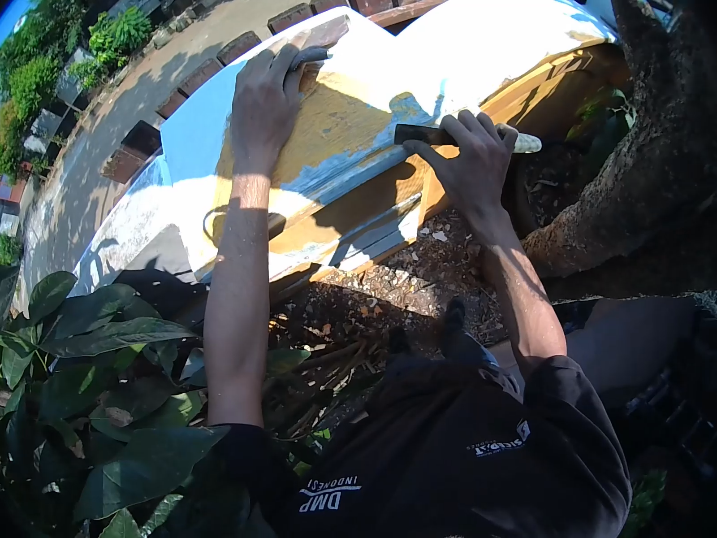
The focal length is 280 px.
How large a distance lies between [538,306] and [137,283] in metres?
0.781

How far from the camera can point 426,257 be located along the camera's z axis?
1.431m

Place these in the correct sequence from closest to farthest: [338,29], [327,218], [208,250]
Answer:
[338,29]
[208,250]
[327,218]

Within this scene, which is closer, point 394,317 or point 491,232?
point 491,232

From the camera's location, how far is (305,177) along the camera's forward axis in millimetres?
333

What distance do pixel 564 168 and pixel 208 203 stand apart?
54.88 inches

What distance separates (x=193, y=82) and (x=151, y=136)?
209 millimetres

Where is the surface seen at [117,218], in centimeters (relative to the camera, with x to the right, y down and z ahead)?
(-52.5, -10.5, 42.1)

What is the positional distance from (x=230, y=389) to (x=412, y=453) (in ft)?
0.658

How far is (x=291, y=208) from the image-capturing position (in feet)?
1.157

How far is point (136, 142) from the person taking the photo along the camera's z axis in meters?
0.502

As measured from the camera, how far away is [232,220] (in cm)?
27.2

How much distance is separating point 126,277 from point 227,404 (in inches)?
17.21

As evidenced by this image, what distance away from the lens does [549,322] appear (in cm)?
28.8

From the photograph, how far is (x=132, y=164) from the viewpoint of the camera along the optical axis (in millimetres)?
565

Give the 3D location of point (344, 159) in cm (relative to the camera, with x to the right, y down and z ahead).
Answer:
(-1.7, -13.7, 32.6)

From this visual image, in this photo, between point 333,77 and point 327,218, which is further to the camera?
point 327,218

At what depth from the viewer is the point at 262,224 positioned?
0.943ft

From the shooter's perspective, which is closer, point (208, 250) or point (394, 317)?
point (208, 250)

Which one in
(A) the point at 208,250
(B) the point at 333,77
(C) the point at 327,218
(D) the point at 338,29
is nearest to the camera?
(D) the point at 338,29

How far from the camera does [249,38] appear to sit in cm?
42.9

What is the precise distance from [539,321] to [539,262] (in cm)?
14.9

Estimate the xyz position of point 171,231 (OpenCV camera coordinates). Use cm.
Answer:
(-33.2, -6.5, 40.5)
